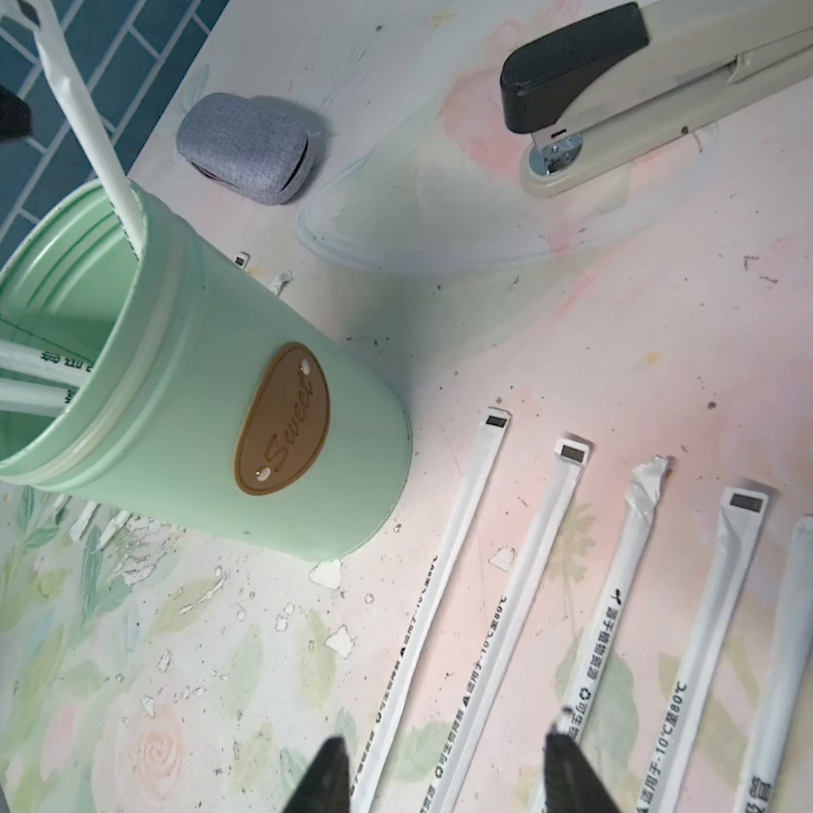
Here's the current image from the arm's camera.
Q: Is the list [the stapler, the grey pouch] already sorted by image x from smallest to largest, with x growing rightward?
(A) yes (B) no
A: B
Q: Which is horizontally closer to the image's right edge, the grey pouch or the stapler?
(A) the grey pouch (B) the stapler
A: B
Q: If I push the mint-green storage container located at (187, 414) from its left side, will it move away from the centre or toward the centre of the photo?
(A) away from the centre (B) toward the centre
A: B
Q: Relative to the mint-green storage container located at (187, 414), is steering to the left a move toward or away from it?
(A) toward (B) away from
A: A
